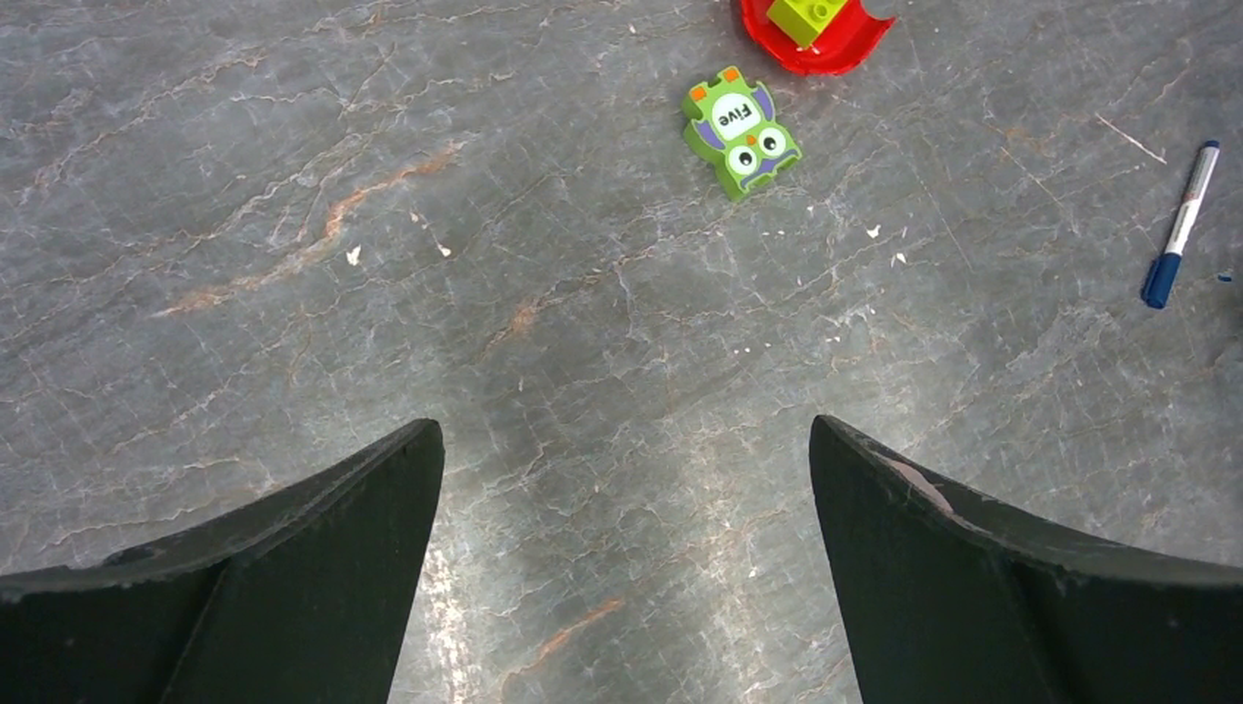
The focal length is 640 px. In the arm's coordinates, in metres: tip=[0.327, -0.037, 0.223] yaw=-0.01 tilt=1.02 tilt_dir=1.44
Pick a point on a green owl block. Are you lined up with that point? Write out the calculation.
Green owl block: pixel (742, 132)
Spot straight below the gripper: (554, 434)
Gap right in the image ≈ 0.107 m
Gap up in the image ≈ 0.176 m
Image right, in the arm's axes = (cos(yaw), sin(yaw)) = (cos(-0.01), sin(-0.01)) = (1.000, -0.010)
Image up, in the arm's axes = (-sin(yaw), cos(yaw)) = (0.010, 1.000)
Move = gap right * image right + gap up * image up = 0.107 * (1.000, -0.010) + 0.176 * (0.010, 1.000) = (0.109, 0.175) m
Target = tip + move = (0.327, -0.037) + (0.109, 0.175) = (0.436, 0.138) m
Length of the move = sqrt(0.109^2 + 0.175^2) = 0.206 m
Lined up (within 0.02 m)? 0.206 >= 0.02, so no
